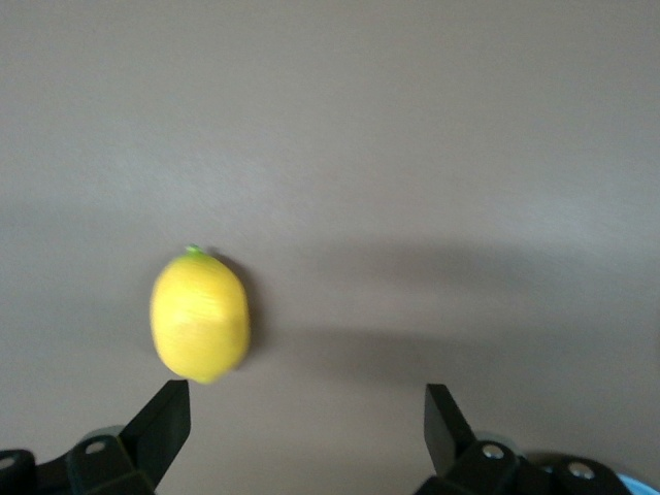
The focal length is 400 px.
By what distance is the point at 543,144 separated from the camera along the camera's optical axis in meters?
0.296

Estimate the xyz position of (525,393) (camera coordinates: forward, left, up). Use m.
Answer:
(0.308, -0.149, -0.110)

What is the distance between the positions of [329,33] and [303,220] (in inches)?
5.48

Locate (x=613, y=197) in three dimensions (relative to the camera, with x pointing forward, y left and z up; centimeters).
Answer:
(29.8, -21.0, 4.1)

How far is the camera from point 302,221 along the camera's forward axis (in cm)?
30.3

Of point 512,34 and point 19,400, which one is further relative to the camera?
point 19,400

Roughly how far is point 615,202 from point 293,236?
243mm

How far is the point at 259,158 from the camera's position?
0.300 metres

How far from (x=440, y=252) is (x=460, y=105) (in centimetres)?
11.0

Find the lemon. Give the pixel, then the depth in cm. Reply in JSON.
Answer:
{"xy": [199, 318], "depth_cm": 25.9}

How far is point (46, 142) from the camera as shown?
0.990ft

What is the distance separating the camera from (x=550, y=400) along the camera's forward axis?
30.8 cm

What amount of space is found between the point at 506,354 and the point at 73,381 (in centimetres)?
34.0

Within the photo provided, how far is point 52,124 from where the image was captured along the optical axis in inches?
11.83

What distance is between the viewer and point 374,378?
0.309 metres

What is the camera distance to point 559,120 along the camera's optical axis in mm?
295
